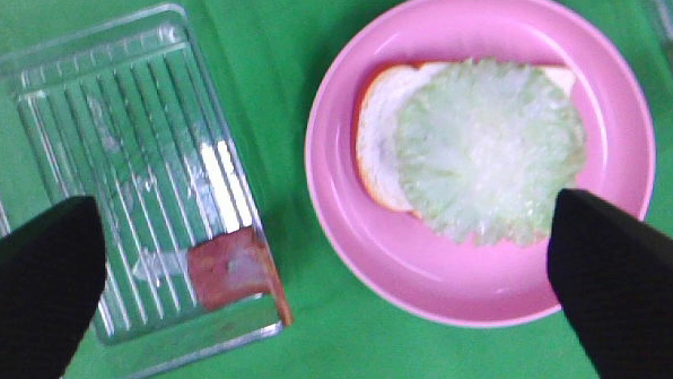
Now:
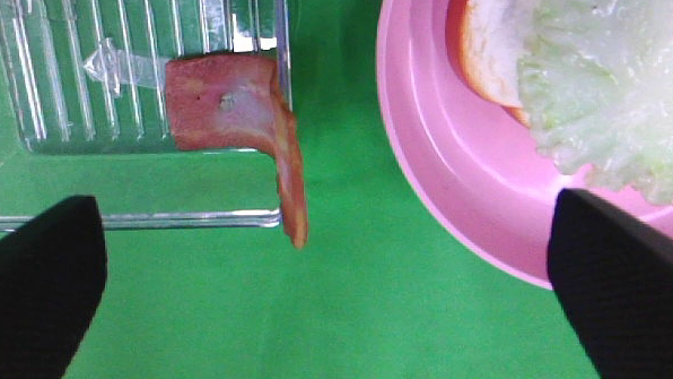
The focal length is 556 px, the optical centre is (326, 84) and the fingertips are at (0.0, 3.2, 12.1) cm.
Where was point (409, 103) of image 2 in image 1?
[347, 229]
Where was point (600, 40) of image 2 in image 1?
[437, 155]
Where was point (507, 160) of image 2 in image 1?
[426, 247]
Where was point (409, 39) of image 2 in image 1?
[332, 187]
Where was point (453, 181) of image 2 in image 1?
[397, 274]
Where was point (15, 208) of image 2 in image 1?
out of view
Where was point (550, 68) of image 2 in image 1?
[418, 180]
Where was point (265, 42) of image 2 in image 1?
[246, 220]
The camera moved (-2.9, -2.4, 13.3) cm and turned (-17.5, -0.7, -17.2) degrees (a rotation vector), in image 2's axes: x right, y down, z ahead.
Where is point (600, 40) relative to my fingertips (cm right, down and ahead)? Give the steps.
Same point in image 1: (437, 155)
Lens distortion: small
With the camera's turn undone = (437, 155) rotated by (17.5, 0.7, 17.2) degrees = (443, 17)
Parallax in x = 443 - 600 = -157 px
Pixels from centre = 443 - 326 = 117 px
Depth = (focal length · move right - pixels from centre · move ahead) / parallax = (556 · (-2.9) - 117 · 13.3) / (-157) = (-1612.4 - 1556.1) / (-157) = -3168.5 / (-157) = 20.2 cm
Right of the camera ≈ 9.8 cm
Down from the camera ≈ -1.6 cm
From the fingertips = (right, down, depth) - fingertips = (9.8, -1.6, 20.2) - (0.0, 3.2, 12.1) = (9.8, -4.8, 8.1) cm
Between the fingers? no
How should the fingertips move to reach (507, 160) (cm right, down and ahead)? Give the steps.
Same point in image 1: (426, 247)
Lens distortion: small
With the camera's turn undone = (426, 247) rotated by (17.5, 0.7, 17.2) degrees = (402, 97)
Parallax in x = 402 - 507 = -105 px
Pixels from centre = 402 - 326 = 76 px
Depth = (focal length · move right - pixels from centre · move ahead) / parallax = (556 · (-2.9) - 76 · 13.3) / (-105) = (-1612.4 - 1010.8) / (-105) = -2623.2 / (-105) = 25.0 cm
Right of the camera = (x - centre x) · depth / focal length = (507 - 326) · 25.0 / 556 = 8.1 cm
Down from the camera = (y - centre y) · depth / focal length = (160 - 84) · 25.0 / 556 = 3.4 cm
From the fingertips = (right, down, depth) - fingertips = (8.1, 3.4, 25.0) - (0.0, 3.2, 12.1) = (8.1, 0.2, 12.9) cm
Between the fingers? no
